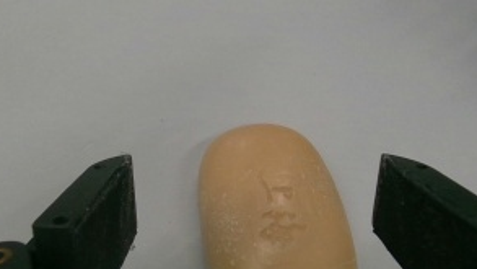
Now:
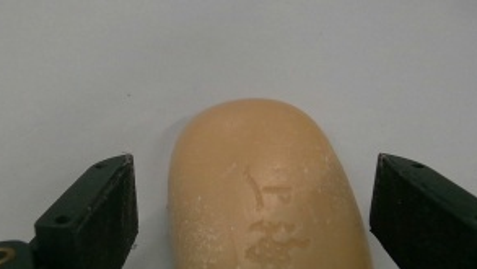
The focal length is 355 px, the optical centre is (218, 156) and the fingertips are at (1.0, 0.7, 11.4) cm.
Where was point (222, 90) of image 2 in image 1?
[235, 117]
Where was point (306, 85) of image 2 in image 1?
[303, 114]
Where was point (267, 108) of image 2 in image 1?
[273, 130]
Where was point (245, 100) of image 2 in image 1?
[255, 124]
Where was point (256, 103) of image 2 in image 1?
[264, 126]
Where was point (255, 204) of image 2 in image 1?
[266, 199]
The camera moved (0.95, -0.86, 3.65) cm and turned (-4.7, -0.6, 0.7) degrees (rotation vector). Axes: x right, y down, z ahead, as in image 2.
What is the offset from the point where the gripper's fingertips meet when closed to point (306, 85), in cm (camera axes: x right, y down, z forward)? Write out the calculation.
In image 1: (303, 114)
Lens distortion: small
With the camera's turn undone = (303, 114) rotated by (4.7, 0.6, -0.7) degrees = (307, 83)
Shift in y = 83 - 85 = -2 px, too small to triangulate
Depth by eye ≈ 15.1 cm
Right of the camera = (x - centre x) * depth / focal length = (306 - 218) * 15.1 / 355 = 3.7 cm
Down from the camera = (y - centre y) * depth / focal length = (85 - 156) * 15.1 / 355 = -3.0 cm
From the fingertips = (right, down, depth) - fingertips = (3.7, -3.0, 15.1) - (1.0, 0.7, 11.4) = (2.7, -3.7, 3.7) cm
Would closing now pinch that exact spot? no
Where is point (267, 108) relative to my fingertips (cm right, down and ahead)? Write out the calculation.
In image 1: (273, 130)
Lens distortion: small, but the point shifts too little to triangulate reliably
Depth by eye ≈ 12.1 cm
Right of the camera = (x - centre x) * depth / focal length = (267 - 218) * 12.1 / 355 = 1.7 cm
Down from the camera = (y - centre y) * depth / focal length = (108 - 156) * 12.1 / 355 = -1.6 cm
From the fingertips = (right, down, depth) - fingertips = (1.7, -1.6, 12.1) - (1.0, 0.7, 11.4) = (0.7, -2.3, 0.7) cm
Would closing now pinch that exact spot? no
